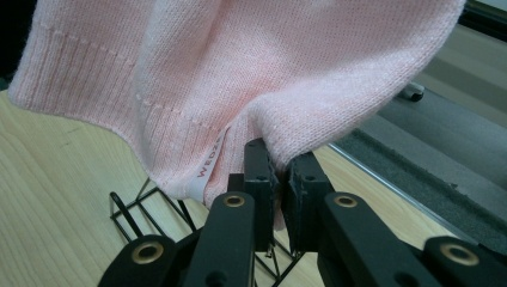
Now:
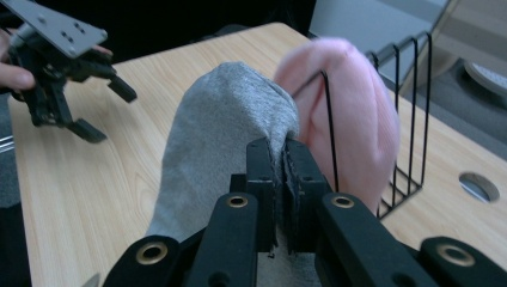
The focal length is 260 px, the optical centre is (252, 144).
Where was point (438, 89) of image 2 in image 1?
hidden
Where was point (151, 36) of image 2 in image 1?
hidden
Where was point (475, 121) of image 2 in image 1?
[382, 112]
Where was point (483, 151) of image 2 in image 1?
[372, 181]
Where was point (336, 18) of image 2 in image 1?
hidden
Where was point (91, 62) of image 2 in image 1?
out of view
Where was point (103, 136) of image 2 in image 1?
out of view
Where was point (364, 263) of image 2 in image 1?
on the gripper
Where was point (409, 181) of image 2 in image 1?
hidden
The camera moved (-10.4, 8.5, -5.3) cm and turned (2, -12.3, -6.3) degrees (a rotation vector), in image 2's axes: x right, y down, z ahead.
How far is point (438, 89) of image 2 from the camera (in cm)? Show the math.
Match in image 1: hidden, so can't triangulate
Depth ≈ 152.6 cm
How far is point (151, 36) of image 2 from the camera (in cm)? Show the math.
Match in image 1: hidden, so can't triangulate
Depth ≈ 146.3 cm
